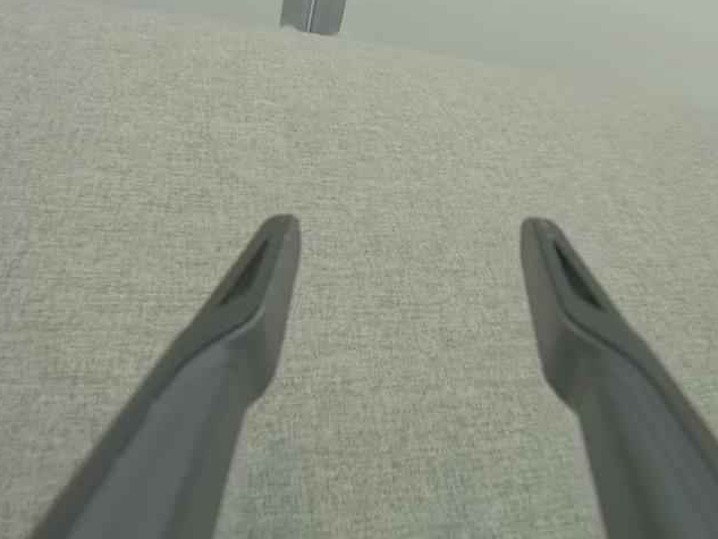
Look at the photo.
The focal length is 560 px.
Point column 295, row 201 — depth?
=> 217 mm
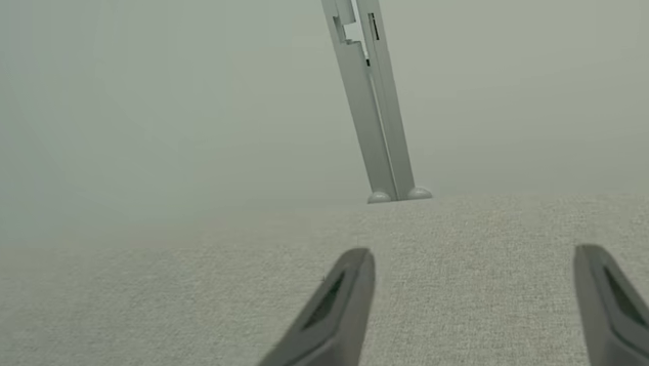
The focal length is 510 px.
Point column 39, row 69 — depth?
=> 926 mm
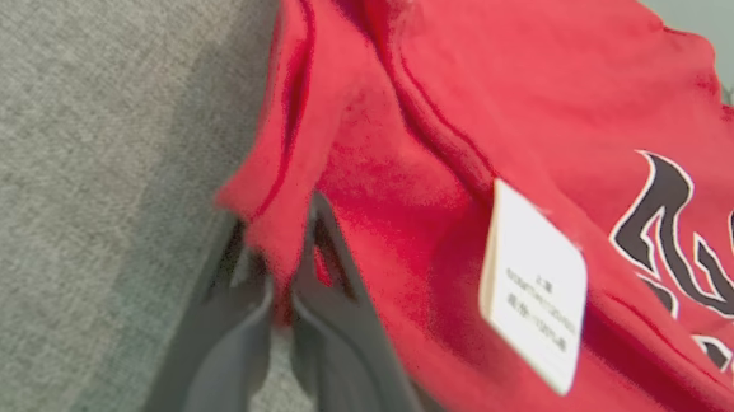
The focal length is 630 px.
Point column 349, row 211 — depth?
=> 132 mm
